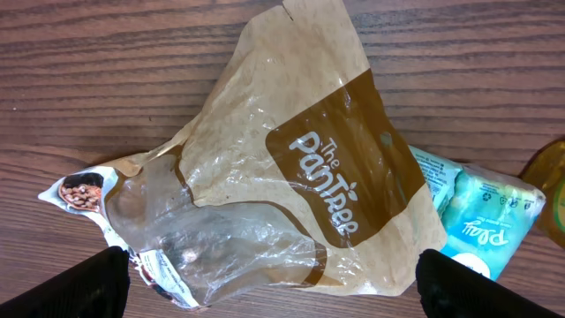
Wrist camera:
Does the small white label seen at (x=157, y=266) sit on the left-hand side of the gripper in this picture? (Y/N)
Y
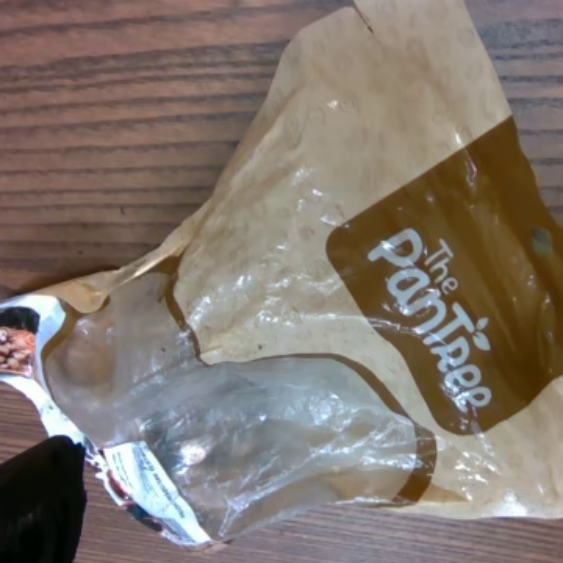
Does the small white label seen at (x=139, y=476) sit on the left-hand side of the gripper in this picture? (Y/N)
Y
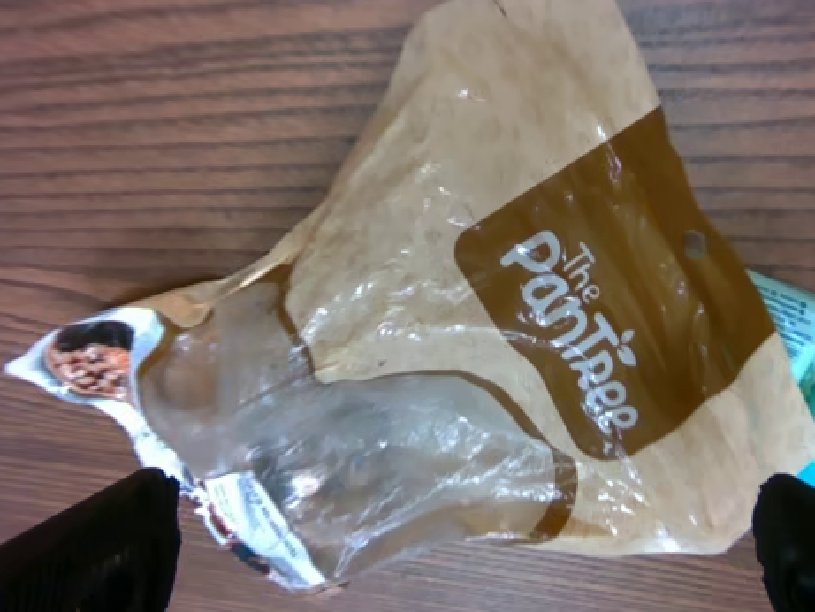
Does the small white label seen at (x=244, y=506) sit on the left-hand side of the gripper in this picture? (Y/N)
Y
